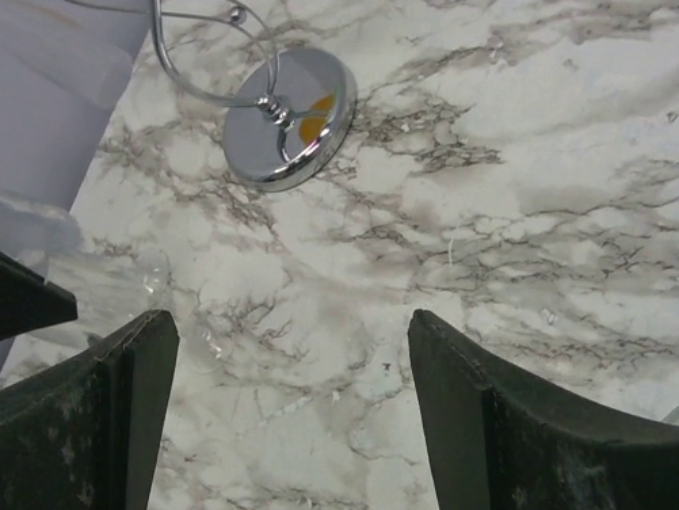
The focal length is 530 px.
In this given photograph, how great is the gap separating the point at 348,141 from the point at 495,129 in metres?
0.128

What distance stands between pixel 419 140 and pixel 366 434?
0.756ft

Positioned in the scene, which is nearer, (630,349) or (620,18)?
(630,349)

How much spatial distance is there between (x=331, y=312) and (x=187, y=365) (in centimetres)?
15.9

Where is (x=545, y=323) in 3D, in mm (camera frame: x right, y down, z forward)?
(128, 43, 338)

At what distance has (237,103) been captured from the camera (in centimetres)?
47.5

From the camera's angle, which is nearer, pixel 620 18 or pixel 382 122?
pixel 620 18

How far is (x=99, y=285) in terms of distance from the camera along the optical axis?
23.32 inches

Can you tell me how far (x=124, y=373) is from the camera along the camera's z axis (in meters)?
0.105

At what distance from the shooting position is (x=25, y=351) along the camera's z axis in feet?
2.092

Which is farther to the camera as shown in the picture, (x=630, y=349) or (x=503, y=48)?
(x=503, y=48)

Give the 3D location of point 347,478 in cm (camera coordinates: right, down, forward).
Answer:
(0.5, 15.6, 37.2)

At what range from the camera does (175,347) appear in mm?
146

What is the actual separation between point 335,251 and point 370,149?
93 mm

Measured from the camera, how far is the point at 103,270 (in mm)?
596

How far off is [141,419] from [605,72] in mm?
376

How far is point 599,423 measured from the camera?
72 mm

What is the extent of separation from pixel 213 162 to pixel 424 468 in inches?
14.59

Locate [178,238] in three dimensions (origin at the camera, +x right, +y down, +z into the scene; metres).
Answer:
(-0.170, -0.018, 0.550)

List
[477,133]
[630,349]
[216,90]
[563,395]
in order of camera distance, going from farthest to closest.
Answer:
1. [216,90]
2. [477,133]
3. [630,349]
4. [563,395]

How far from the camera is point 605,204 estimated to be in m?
0.343

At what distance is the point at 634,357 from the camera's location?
308mm

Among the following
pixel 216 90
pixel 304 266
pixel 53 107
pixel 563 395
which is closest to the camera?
pixel 563 395
